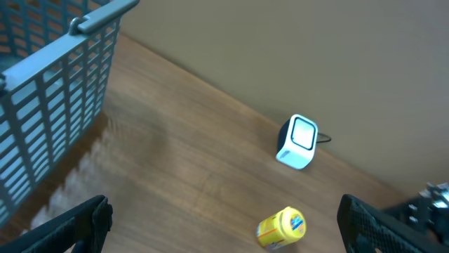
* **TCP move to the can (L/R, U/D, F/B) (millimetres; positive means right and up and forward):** +100, -263, +207
